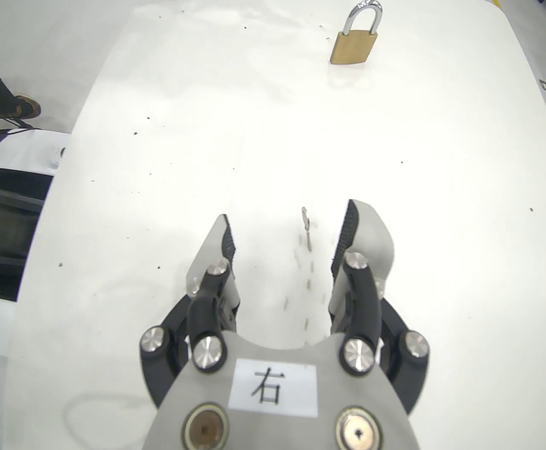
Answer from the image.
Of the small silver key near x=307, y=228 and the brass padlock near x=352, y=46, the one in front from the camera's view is the small silver key.
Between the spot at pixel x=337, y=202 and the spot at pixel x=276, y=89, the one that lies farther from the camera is the spot at pixel x=276, y=89.
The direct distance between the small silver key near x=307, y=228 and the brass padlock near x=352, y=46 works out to 0.212m.
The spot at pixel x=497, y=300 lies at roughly 0.172m from the camera.
